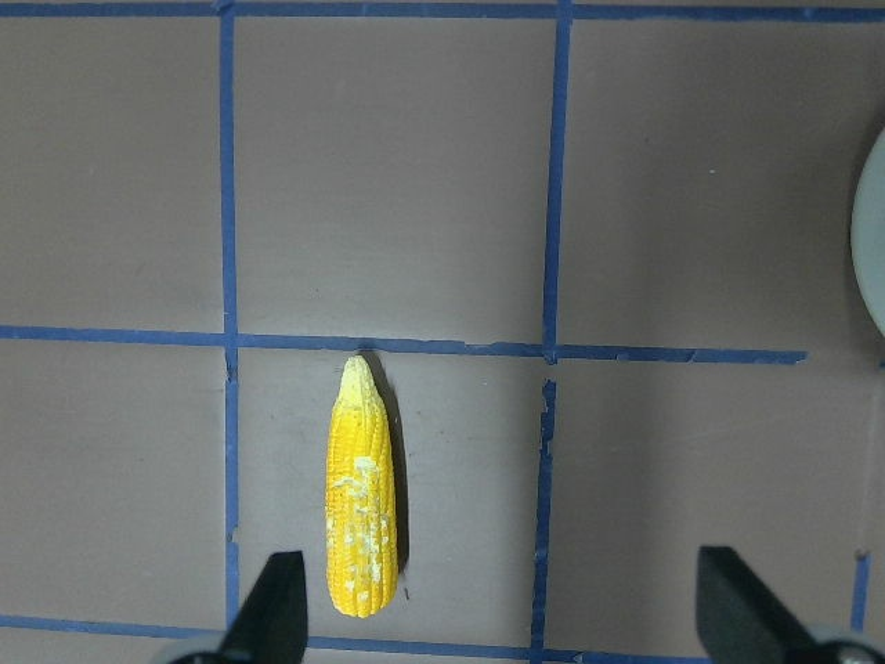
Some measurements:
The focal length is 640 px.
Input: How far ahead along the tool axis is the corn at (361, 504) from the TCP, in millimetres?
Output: roughly 288 millimetres
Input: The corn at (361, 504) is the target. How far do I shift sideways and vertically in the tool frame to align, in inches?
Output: left 2.9 inches; down 3.7 inches
